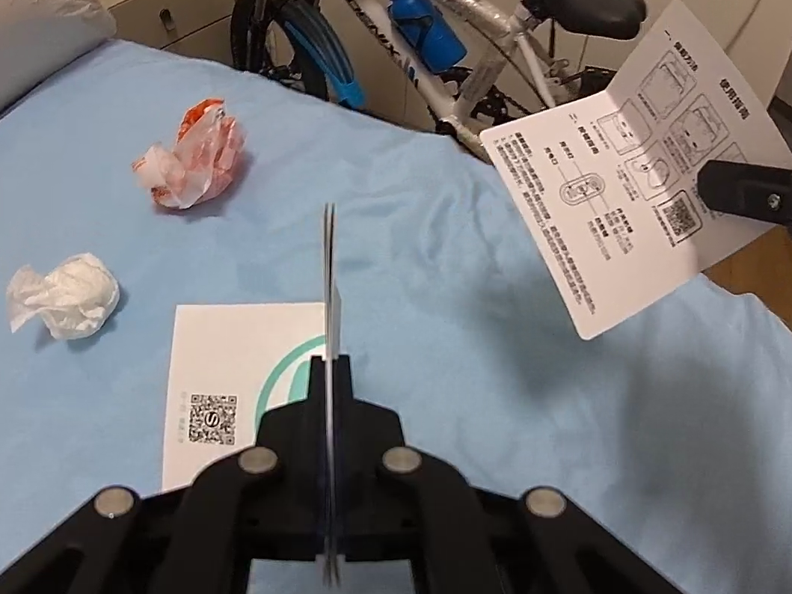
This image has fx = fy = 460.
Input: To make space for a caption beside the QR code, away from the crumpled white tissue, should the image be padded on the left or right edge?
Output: Right
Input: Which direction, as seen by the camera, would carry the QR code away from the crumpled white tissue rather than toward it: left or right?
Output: Right
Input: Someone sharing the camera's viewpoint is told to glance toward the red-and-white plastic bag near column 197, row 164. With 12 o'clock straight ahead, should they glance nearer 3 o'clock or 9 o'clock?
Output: 9 o'clock
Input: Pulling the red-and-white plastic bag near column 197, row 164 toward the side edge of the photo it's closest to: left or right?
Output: Left
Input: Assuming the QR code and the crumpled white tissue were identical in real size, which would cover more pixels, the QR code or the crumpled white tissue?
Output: The QR code
